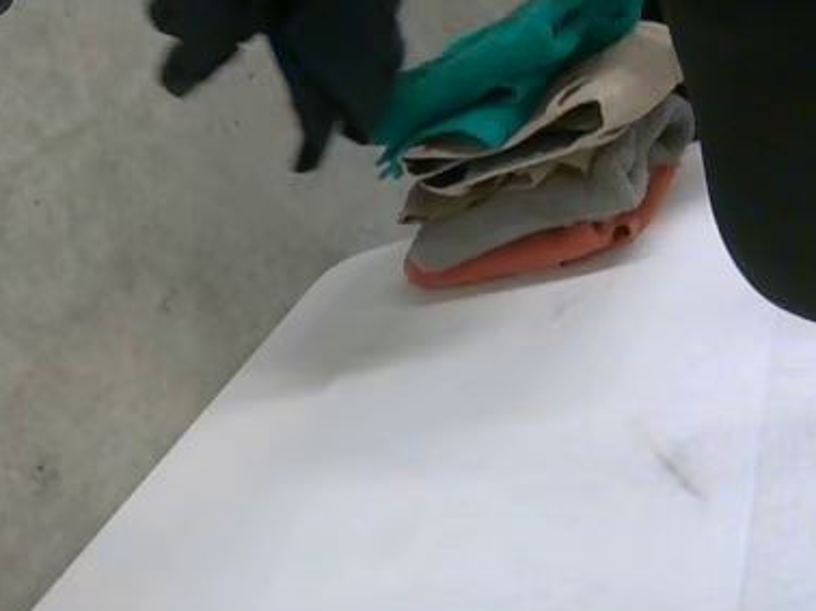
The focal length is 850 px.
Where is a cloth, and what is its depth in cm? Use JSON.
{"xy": [480, 91], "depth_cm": 62.5}
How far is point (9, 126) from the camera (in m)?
0.78
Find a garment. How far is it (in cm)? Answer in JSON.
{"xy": [594, 195], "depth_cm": 59.5}
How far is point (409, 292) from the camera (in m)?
0.81
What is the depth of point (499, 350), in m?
0.61
